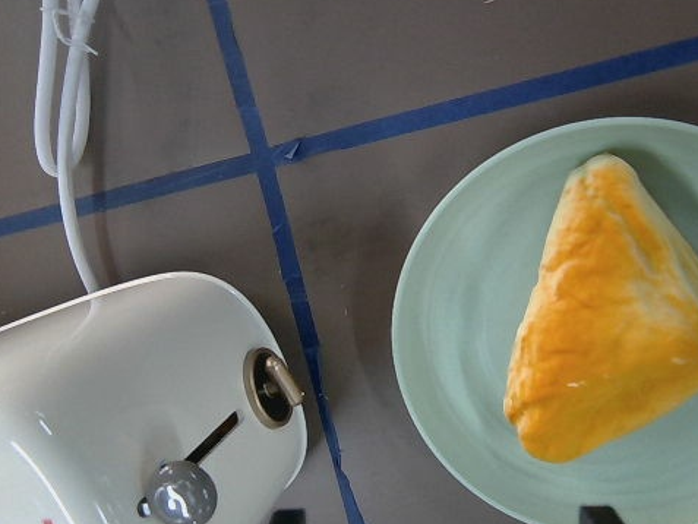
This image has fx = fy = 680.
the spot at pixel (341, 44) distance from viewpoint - 0.324 meters
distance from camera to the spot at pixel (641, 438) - 0.318 meters
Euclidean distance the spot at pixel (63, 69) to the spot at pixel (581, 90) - 0.256 meters
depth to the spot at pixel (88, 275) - 0.374 meters
